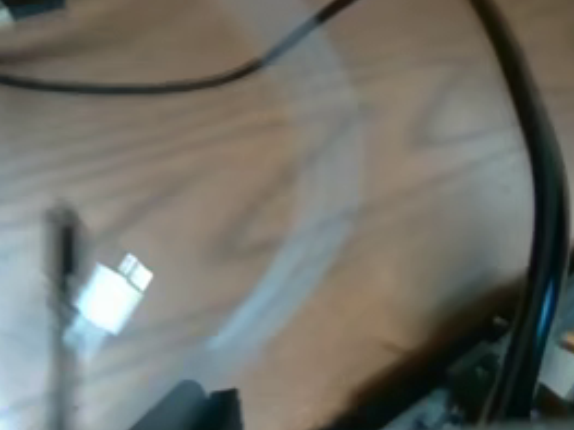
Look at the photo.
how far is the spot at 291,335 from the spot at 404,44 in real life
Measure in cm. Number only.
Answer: 17.8
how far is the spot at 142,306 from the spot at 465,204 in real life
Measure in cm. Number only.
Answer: 23.6
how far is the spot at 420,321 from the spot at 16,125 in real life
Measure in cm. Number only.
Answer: 30.6
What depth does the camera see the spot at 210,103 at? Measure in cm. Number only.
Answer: 32.9
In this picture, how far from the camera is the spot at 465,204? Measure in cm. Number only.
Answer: 47.7
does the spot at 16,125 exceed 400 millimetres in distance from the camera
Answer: No
